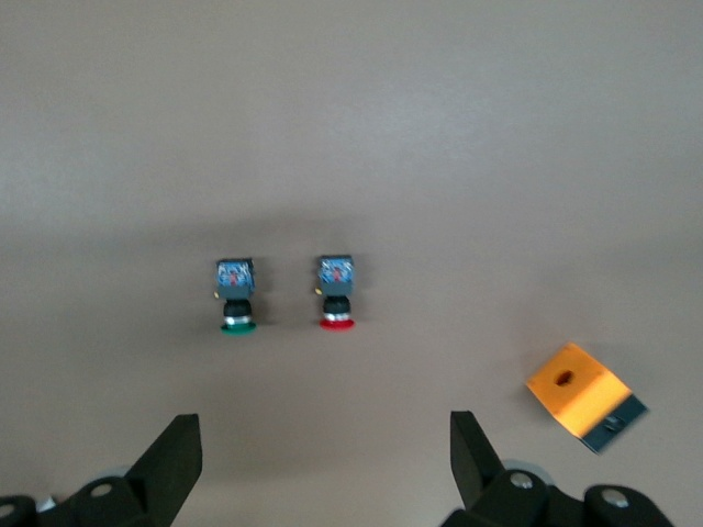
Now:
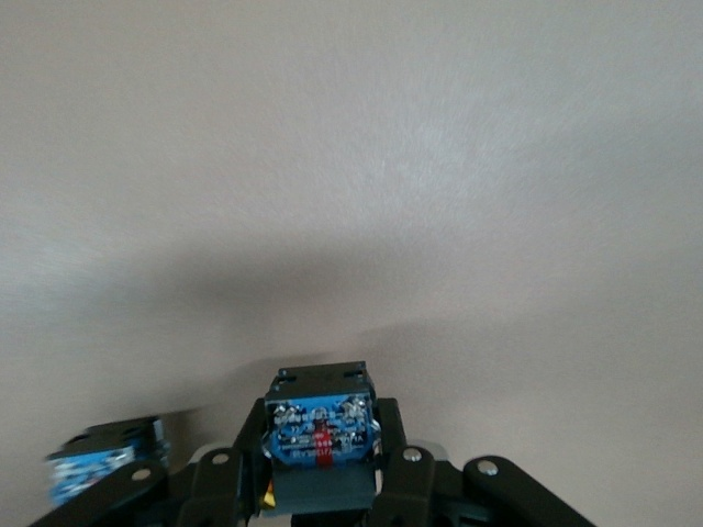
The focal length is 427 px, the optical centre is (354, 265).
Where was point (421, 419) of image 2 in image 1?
[368, 273]
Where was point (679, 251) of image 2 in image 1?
[487, 216]
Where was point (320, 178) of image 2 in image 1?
[340, 164]
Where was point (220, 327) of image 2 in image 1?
[289, 221]
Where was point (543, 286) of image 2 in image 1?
[427, 223]
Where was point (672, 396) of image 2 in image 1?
[477, 278]
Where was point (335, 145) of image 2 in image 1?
[348, 151]
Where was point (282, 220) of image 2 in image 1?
[322, 179]
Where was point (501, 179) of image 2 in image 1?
[415, 175]
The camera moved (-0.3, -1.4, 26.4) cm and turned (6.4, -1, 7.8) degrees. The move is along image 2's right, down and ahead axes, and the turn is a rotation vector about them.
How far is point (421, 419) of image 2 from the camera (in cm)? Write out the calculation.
In image 1: (368, 273)
Lens distortion: small
Without the rotation = (368, 273) rotated by (-6.4, 1, -7.8) degrees = (380, 318)
Shift in y = 318 - 419 = -101 px
Pixels from centre = 318 - 265 = 53 px
Depth = (focal length * move down - pixels from centre * move ahead) / shift = (427 * (-1.4) - 53 * 26.4) / (-101) = (-597.8 - 1399.2) / (-101) = -1997 / (-101) = 19.8 cm
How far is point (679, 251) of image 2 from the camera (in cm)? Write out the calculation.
In image 1: (487, 216)
Lens distortion: small
Without the rotation = (487, 216) rotated by (-6.4, 1, -7.8) degrees = (489, 246)
Shift in x = 489 - 679 = -190 px
Pixels from centre = 489 - 354 = 135 px
Depth = (focal length * move right - pixels from centre * move ahead) / shift = (427 * (-0.3) - 135 * 26.4) / (-190) = (-128.1 - 3564) / (-190) = -3692.1 / (-190) = 19.4 cm
